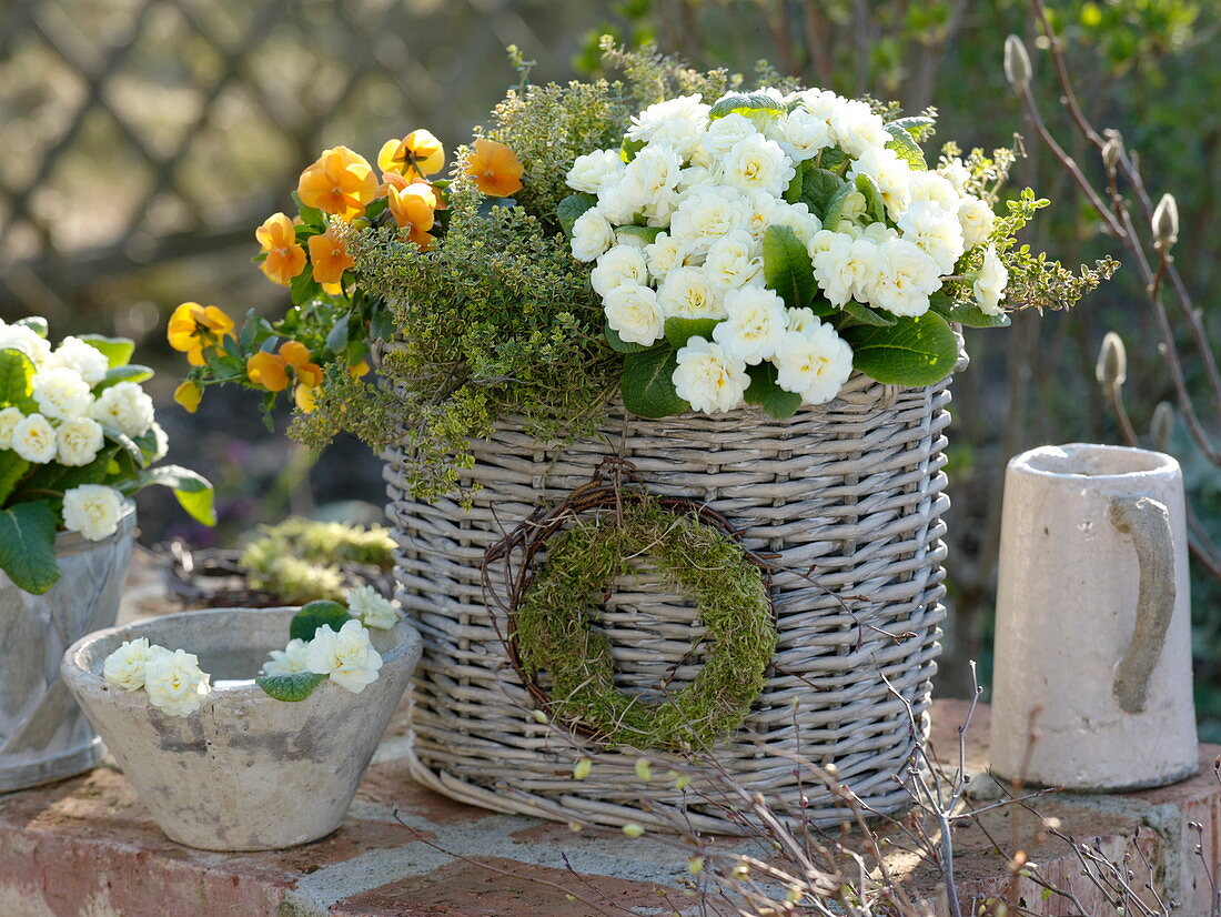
need width of the grey wicker basket
Tell me briefly.
=> 0.34 m or so.
need width of the moss wreath
Tell me briefly.
=> 0.18 m or so.
need width of the small green leaf at (x=905, y=351)
Tell me briefly.
=> 0.04 m or so.
need width of the stone plant pot at (x=242, y=731)
Tell me briefly.
=> 0.18 m or so.
How long is the jug handle in reality? Tell me briefly.
=> It comes to about 0.14 m.
